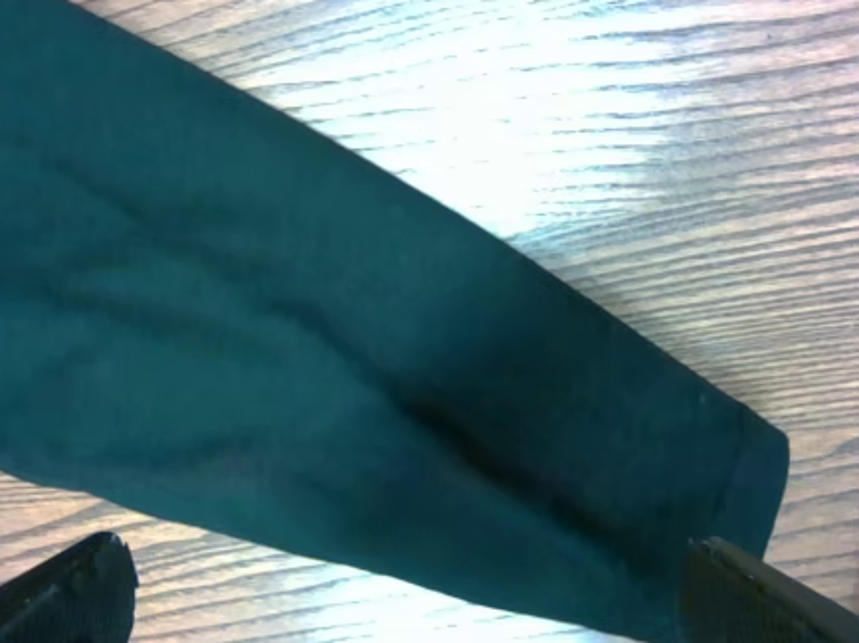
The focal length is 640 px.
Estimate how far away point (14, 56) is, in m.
0.254
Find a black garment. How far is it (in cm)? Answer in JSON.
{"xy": [117, 287], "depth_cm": 26.5}
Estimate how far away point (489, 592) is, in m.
0.258
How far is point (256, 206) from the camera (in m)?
0.251
